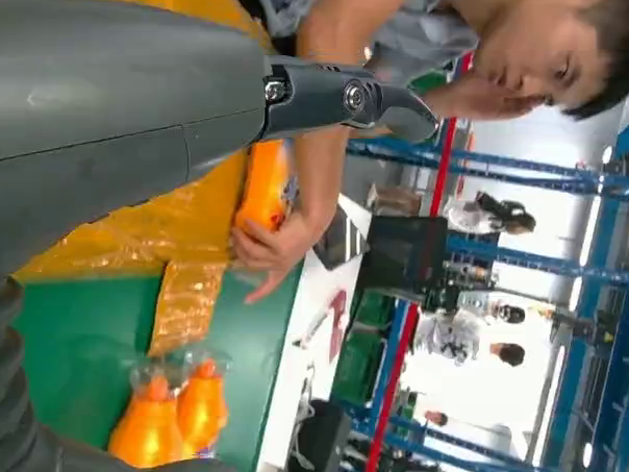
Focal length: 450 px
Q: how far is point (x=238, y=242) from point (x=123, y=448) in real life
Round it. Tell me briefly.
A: 11 inches or so.
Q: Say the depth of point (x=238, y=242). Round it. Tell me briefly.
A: 24 inches from the camera.
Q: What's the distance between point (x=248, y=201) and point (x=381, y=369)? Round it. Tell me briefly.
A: Looks like 80 inches.
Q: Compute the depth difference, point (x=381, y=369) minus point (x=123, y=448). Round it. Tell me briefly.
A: Around 78 inches, I think.
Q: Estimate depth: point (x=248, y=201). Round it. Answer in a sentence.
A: I'd say 23 inches.
